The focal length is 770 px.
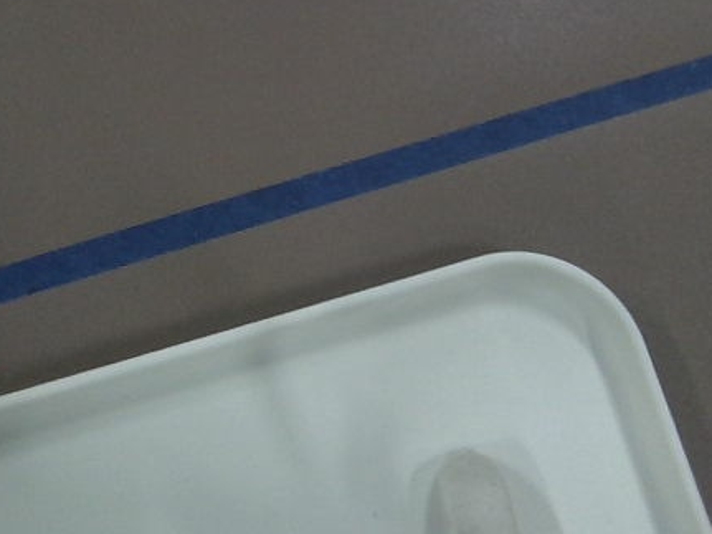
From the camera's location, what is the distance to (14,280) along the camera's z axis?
0.676ft

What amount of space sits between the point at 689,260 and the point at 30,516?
0.187m

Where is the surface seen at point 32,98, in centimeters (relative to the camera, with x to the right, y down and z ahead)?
(-9.1, -4.7, 21.4)

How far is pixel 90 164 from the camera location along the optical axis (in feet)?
0.695

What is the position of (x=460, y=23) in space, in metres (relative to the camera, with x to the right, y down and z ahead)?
(0.030, -0.071, 0.223)

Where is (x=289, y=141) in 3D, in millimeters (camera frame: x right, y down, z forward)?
(-19, -35, 215)

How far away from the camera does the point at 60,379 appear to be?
0.202 m

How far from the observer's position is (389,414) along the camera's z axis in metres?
0.202

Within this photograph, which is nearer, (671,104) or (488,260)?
(488,260)

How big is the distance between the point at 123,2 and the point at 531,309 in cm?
14.5

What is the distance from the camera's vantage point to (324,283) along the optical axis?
20.9 cm

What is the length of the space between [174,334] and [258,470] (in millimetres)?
42

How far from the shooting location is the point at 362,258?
21.1cm

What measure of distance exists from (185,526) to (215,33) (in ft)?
0.442

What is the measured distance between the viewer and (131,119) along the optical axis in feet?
0.704

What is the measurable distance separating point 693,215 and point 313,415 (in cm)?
11.9

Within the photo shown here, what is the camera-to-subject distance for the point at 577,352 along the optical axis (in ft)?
0.678

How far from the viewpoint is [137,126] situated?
0.214 metres

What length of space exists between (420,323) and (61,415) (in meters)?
0.095

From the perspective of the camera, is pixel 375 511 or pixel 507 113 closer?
pixel 375 511
